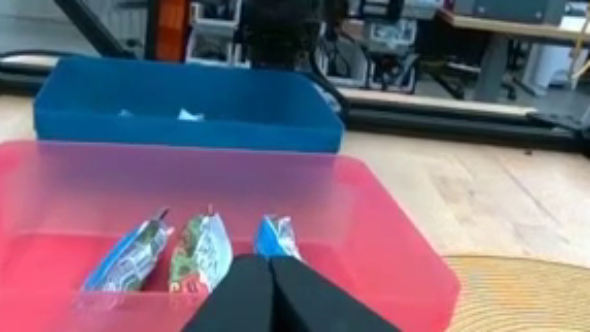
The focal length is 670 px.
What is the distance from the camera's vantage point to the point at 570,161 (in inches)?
30.64

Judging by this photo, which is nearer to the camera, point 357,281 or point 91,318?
point 91,318

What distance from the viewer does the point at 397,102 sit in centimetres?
84.5

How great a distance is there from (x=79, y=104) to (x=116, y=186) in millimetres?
176

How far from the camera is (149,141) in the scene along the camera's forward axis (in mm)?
472

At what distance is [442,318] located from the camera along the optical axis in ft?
1.092

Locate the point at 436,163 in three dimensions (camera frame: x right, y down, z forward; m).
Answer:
(0.141, -0.002, 0.708)

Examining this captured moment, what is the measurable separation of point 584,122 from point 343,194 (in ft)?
1.650

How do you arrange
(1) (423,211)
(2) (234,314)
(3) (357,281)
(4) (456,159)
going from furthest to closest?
(4) (456,159)
(1) (423,211)
(3) (357,281)
(2) (234,314)

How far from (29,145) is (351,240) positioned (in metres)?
0.226

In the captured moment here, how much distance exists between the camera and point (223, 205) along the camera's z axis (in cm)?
46.9

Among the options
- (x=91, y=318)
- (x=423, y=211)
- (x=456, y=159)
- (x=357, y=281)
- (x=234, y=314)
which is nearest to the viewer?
(x=234, y=314)

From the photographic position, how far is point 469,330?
42.7cm

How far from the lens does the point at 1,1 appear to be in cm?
407.5

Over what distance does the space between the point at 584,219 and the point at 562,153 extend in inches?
7.64

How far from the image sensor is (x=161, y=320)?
0.961 ft

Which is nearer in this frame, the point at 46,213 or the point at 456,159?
the point at 46,213

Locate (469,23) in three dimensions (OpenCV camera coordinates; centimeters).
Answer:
(56.5, -47.2, 230.2)

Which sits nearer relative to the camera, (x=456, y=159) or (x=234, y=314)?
(x=234, y=314)

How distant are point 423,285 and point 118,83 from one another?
354 mm

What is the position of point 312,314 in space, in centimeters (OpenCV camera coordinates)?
(0.2, 1.8, 8.1)

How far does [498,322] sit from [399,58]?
6.467 feet

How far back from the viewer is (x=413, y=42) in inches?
91.11
